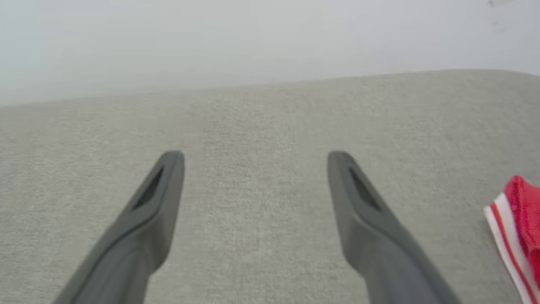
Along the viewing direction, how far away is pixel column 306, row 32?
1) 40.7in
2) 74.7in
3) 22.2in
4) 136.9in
3)
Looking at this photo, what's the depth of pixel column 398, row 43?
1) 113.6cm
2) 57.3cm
2)
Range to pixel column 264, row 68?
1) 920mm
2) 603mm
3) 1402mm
2)
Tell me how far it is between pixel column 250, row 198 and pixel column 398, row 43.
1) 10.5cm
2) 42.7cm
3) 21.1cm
2)
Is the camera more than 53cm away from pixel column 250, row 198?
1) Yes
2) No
2)
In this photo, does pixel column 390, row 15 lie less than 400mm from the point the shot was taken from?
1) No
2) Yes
1)
